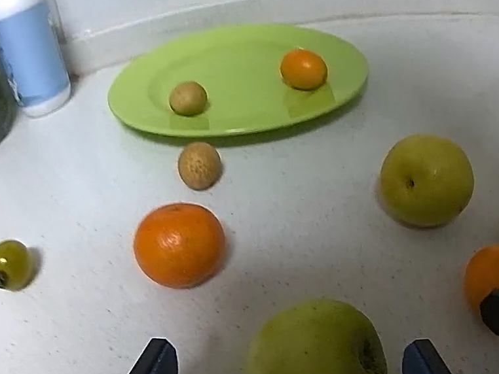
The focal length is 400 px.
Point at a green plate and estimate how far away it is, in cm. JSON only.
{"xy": [234, 61], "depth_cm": 35.8}
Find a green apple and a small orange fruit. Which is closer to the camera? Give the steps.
Green apple: pixel (317, 371), depth ~ 11.4 cm
Small orange fruit: pixel (179, 244), depth ~ 16.8 cm
Depths: 11.4 < 16.8
Closer to the camera: green apple
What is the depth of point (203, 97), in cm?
28.2
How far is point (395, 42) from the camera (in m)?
0.408
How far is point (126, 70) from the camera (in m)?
0.329
